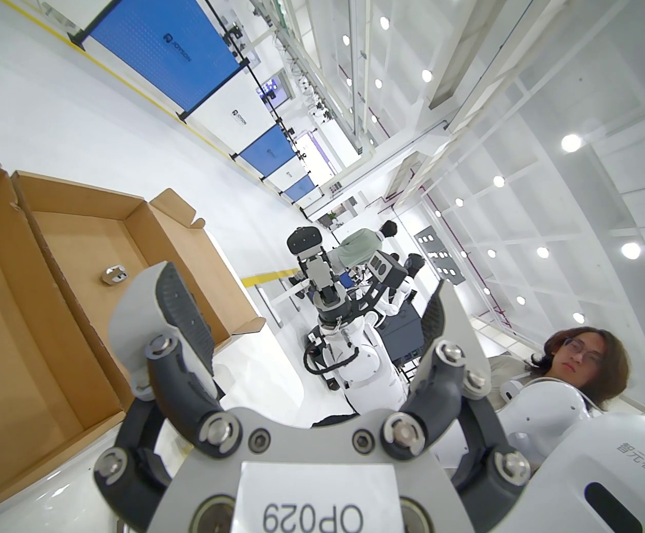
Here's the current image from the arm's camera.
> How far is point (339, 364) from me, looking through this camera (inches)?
16.2 in
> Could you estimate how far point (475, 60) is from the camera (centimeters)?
387.1 cm
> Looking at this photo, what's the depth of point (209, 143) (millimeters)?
3567 mm
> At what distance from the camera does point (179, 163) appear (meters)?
2.342 m
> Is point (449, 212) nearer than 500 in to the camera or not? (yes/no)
yes
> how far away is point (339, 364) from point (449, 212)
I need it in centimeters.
727.5 cm
